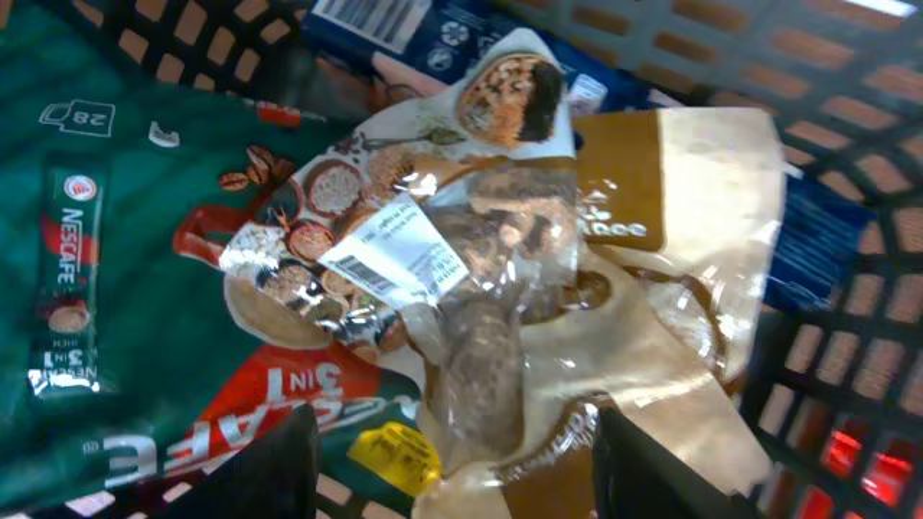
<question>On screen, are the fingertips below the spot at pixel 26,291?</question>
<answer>Yep.</answer>
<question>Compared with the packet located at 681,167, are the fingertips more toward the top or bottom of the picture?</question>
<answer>The fingertips are nearer the bottom of the picture than the packet located at 681,167.</answer>
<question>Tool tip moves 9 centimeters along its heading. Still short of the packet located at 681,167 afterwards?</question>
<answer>Yep.</answer>
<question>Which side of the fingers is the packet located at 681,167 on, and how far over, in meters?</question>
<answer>Estimate: 0.092 meters right.</answer>
